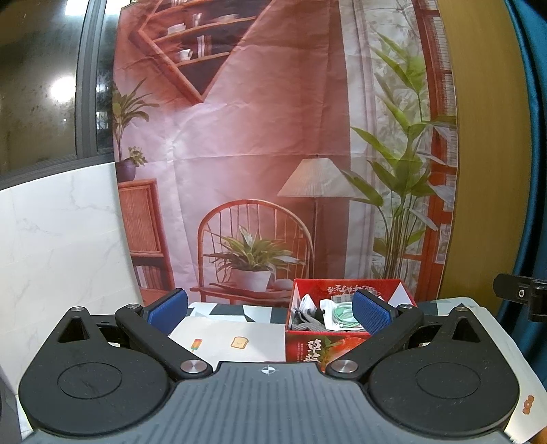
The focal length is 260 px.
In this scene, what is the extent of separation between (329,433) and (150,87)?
922 mm

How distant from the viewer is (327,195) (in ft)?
2.44

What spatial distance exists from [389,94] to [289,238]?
549 mm

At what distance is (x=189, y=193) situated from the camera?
2.629ft

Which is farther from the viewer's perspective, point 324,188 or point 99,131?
point 99,131

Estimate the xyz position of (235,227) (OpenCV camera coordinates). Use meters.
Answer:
(-0.106, -0.006, 0.818)

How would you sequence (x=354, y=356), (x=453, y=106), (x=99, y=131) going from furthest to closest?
(x=99, y=131) > (x=453, y=106) > (x=354, y=356)

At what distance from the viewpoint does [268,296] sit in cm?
88.5

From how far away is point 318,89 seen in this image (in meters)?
0.64

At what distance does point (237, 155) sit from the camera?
0.74 metres

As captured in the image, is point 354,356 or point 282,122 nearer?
point 354,356

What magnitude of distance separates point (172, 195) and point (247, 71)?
0.47 m

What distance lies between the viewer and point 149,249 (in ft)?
2.94

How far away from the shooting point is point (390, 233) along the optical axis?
29.48 inches

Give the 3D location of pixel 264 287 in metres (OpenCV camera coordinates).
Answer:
(-0.015, 0.202, 0.875)

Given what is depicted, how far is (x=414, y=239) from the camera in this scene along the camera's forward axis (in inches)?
29.07

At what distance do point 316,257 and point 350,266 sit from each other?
0.12 meters

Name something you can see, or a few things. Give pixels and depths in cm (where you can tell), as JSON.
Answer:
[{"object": "white marbled wall", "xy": [61, 246], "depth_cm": 80.4}, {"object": "tabletop covering", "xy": [235, 333], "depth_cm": 63.9}, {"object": "dark window", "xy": [44, 84]}]
